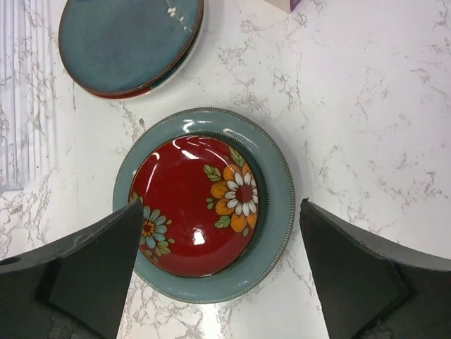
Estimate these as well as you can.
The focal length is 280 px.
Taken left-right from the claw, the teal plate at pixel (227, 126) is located 0.7 cm right.
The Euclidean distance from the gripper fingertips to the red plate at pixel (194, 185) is 17.4 cm.
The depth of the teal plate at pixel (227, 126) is 31.5 cm.
